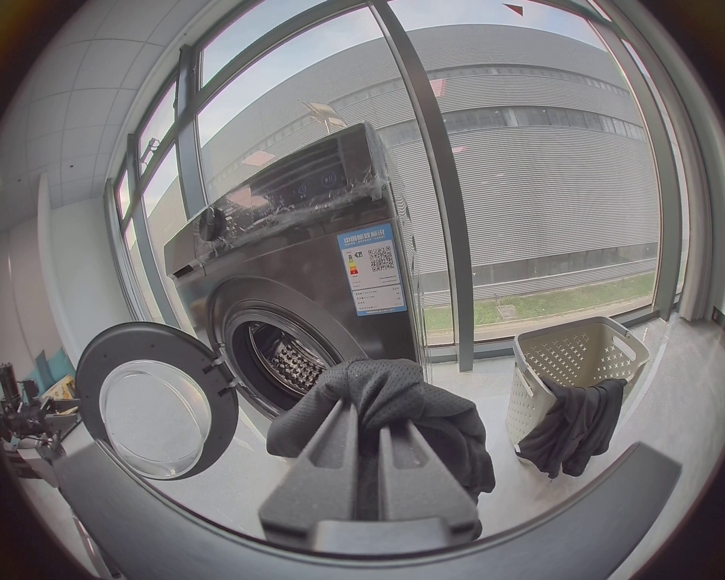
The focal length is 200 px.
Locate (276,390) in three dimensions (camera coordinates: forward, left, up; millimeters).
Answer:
(498, 251, -290)

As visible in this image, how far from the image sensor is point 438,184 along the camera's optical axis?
647 millimetres

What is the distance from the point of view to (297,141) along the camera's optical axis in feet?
2.70

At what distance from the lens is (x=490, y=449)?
46.2 cm

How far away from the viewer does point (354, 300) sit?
10.36 inches

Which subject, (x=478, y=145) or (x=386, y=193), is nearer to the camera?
(x=386, y=193)

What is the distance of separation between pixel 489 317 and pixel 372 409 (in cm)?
103.5

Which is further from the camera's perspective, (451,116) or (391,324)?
(451,116)

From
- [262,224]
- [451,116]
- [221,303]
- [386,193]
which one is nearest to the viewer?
[386,193]

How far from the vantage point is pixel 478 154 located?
646mm

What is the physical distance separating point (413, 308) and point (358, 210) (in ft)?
0.46

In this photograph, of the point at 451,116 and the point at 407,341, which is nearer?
the point at 407,341

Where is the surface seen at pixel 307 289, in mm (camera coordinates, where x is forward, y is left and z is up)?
(278, 81, 1)

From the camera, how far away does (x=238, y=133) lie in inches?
35.45

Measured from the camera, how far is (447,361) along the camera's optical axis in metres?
0.94

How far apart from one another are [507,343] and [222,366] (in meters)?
1.19

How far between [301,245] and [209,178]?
1492 mm

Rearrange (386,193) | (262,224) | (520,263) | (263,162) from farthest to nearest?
(263,162) > (520,263) > (262,224) > (386,193)

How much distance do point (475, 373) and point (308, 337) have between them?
85.5 cm

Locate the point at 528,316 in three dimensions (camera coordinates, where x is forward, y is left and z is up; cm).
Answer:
(81.9, -83.9, -13.9)

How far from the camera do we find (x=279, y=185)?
23.2 cm

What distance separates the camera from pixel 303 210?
227mm

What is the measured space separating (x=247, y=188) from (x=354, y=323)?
259 mm
